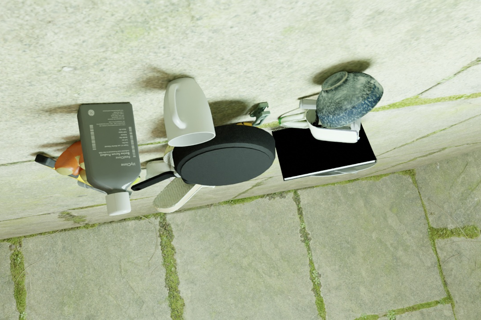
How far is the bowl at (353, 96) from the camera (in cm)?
69.4
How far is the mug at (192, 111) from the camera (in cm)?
59.3
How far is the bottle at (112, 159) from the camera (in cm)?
64.6
